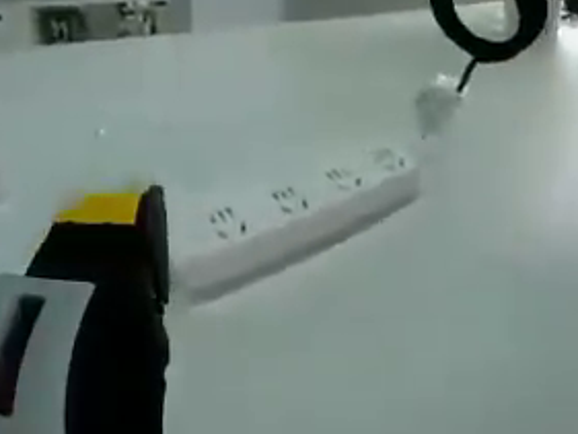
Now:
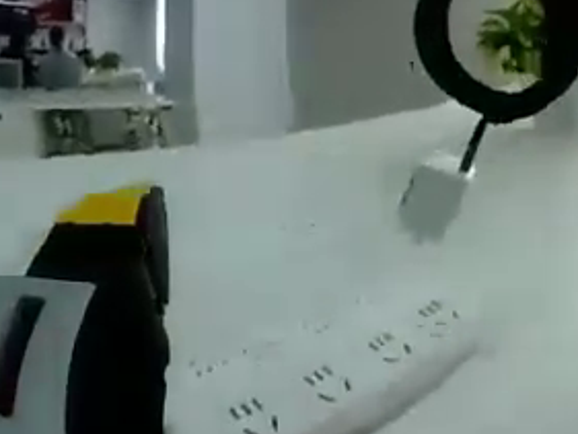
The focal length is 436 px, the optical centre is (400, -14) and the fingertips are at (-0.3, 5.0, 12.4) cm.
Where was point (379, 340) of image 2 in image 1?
[335, 172]
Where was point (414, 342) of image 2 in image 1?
[365, 177]
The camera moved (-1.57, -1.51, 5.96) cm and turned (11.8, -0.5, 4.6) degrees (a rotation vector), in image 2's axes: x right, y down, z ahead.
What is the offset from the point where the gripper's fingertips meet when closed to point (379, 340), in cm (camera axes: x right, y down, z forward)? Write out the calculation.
In image 1: (335, 172)
Lens distortion: too large to triangulate
Estimated depth: about 18.6 cm
Right of the camera: about -1.2 cm
Down from the camera: about 20.0 cm
From the fingertips = (right, down, depth) - fingertips = (-1.2, 20.0, 18.6) - (-0.3, 5.0, 12.4) = (-0.9, 15.0, 6.2) cm
Would the fingertips close on that exact spot? no
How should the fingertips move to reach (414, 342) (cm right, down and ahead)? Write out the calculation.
In image 1: (365, 177)
Lens distortion: too large to triangulate
Estimated depth: about 18.7 cm
Right of the camera: about 0.8 cm
Down from the camera: about 20.3 cm
From the fingertips = (right, down, depth) - fingertips = (0.8, 20.3, 18.7) - (-0.3, 5.0, 12.4) = (1.1, 15.3, 6.3) cm
Would the fingertips close on that exact spot? no
